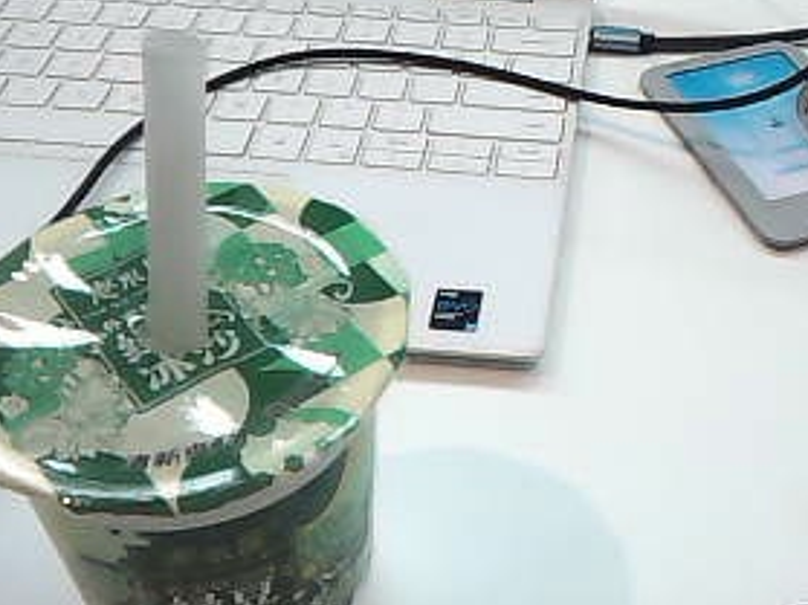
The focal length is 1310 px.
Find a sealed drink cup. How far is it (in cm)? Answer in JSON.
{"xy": [186, 444], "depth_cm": 23.6}
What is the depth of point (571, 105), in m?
0.469
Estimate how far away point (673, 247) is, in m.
0.422
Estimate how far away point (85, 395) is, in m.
0.246
